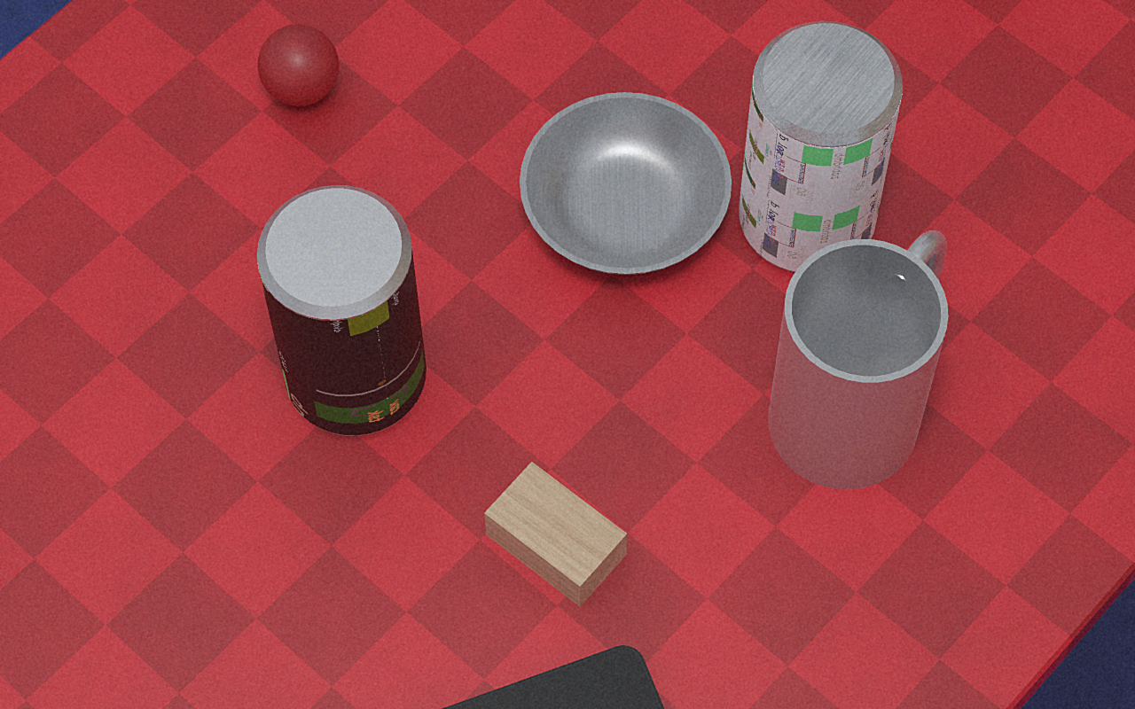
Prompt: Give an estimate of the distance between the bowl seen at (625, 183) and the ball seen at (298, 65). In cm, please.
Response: Around 17 cm.

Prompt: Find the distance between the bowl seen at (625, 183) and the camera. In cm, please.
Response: Roughly 123 cm.

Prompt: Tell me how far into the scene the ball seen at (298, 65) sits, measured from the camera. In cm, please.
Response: It's about 123 cm away.

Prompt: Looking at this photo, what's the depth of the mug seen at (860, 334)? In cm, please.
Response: Its depth is about 117 cm.

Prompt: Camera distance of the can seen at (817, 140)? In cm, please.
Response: It's about 111 cm away.

